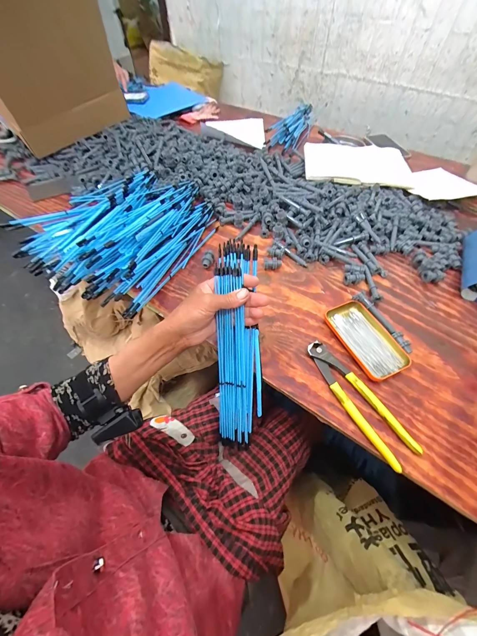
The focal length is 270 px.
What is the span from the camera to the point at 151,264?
1.831ft

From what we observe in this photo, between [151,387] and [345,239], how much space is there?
29.81 inches

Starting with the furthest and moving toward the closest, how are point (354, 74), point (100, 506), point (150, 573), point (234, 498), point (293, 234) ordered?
1. point (354, 74)
2. point (293, 234)
3. point (234, 498)
4. point (100, 506)
5. point (150, 573)

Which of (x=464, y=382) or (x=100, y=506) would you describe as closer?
(x=100, y=506)

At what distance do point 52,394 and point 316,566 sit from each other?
79.3 cm

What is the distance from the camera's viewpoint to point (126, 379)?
15.50 inches

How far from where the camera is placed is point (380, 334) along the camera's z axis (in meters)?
0.467

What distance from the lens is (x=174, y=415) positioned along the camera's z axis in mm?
622

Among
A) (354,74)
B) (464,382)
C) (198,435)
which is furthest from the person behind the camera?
(354,74)

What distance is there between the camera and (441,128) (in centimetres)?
159.1

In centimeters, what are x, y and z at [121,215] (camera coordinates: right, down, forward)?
(-25.4, -22.3, 58.6)

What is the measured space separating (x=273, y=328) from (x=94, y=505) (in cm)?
35.6

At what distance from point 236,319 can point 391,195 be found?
1.929ft

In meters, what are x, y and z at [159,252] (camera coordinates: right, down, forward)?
(-0.165, -0.137, 0.562)

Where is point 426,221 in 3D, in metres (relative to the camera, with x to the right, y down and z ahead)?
(0.440, -0.227, 0.634)

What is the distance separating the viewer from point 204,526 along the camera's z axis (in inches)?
18.08

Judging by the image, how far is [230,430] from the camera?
46.3 centimetres

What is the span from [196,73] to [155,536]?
2.843m

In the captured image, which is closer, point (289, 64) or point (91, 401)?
point (91, 401)

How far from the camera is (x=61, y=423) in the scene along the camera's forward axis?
14.28 inches

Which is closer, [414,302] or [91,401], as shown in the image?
[91,401]

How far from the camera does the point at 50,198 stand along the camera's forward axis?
796mm

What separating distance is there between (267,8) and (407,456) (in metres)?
2.599
